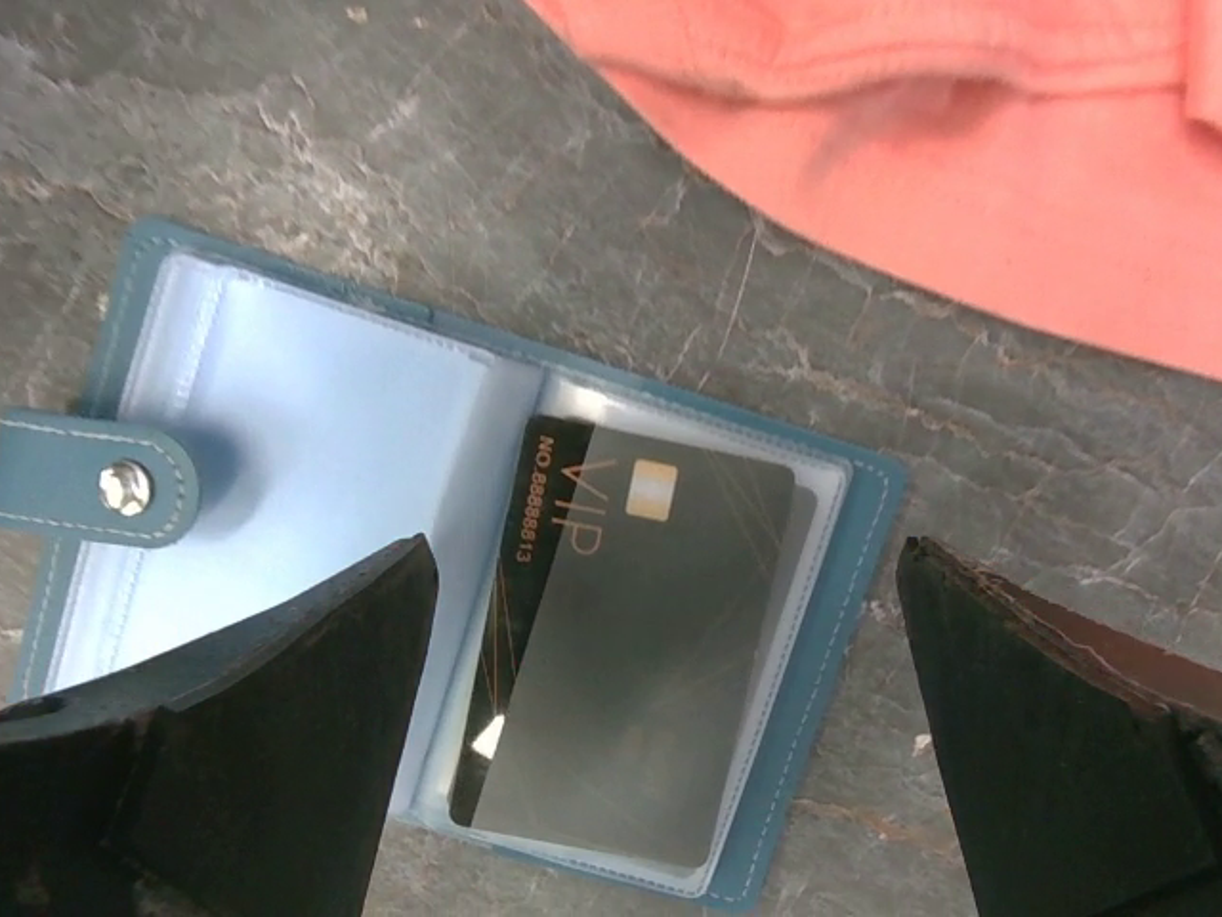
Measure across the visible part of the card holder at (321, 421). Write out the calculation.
True size ≈ 16.7 cm
Edges: (0, 428), (827, 699)
Size in the image = sqrt((827 - 0)^2 + (699 - 428)^2) = 870 px
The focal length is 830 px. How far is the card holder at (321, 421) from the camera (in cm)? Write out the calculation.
Distance = focal length * true size / size in the image = 830 * 16.7 / 870 = 15.9 cm
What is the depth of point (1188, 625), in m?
0.183
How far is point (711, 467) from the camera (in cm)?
17.1
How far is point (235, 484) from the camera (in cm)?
15.5
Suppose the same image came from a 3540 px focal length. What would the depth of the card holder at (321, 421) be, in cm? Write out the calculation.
Distance = focal length * true size / size in the image = 3540 * 16.7 / 870 = 68.0 cm
